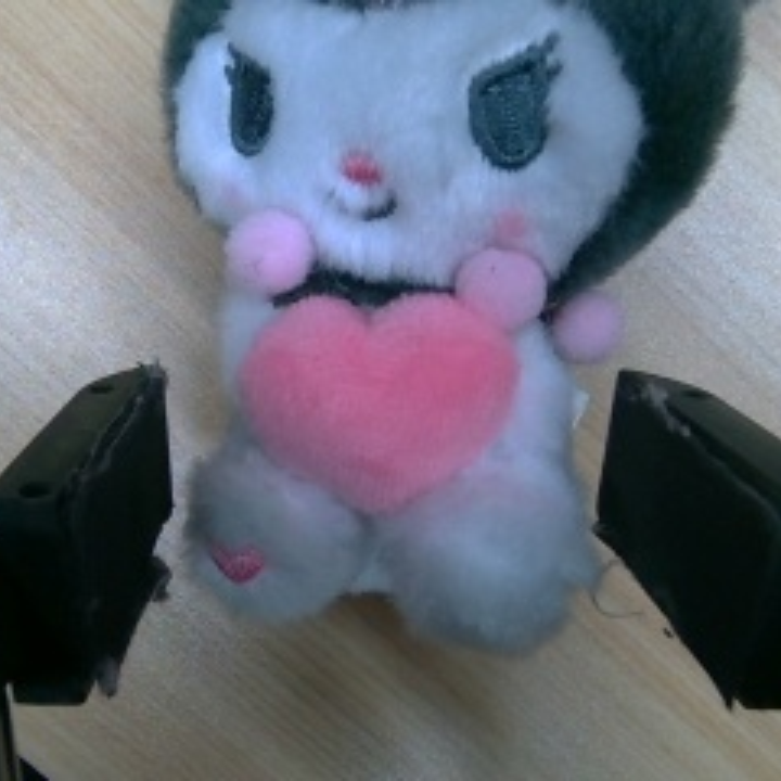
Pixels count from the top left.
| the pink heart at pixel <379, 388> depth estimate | 0.077 meters. |
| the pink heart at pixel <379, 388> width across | 0.027 meters. |
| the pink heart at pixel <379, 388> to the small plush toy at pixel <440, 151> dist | 0.027 meters. |
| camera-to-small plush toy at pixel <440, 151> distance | 0.077 meters. |
